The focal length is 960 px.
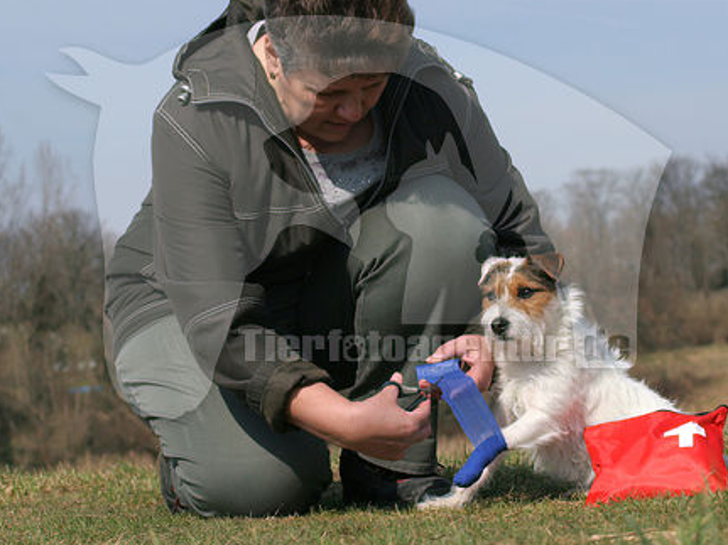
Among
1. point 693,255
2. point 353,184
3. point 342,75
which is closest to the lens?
point 342,75

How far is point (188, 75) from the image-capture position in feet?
12.5

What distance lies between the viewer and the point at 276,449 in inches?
168

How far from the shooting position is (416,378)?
13.7 feet

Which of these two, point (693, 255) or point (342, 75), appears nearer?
point (342, 75)

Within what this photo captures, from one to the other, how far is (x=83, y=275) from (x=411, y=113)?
14.9m

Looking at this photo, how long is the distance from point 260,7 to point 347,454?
2064 millimetres

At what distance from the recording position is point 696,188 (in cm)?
1119

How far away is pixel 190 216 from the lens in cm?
375

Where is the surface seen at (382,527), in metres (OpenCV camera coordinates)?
(0.07, 0.94, 3.54)

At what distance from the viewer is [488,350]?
4.44 meters

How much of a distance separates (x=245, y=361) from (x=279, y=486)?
2.76 feet

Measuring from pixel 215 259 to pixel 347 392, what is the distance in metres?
1.07

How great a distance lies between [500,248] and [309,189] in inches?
41.5

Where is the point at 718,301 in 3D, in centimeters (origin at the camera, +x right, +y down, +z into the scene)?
(869, 70, 2344)

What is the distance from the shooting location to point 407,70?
12.8ft

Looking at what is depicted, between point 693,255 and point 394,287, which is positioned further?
point 693,255

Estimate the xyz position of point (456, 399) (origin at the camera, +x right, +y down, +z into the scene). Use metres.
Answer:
(0.39, 0.53, 4.02)

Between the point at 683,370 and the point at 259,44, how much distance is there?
22.7m

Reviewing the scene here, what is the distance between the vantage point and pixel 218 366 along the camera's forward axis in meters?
3.69

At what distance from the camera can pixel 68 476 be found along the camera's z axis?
620cm

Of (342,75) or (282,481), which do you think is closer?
(342,75)

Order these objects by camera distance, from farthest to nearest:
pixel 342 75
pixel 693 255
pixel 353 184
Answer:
pixel 693 255 → pixel 353 184 → pixel 342 75
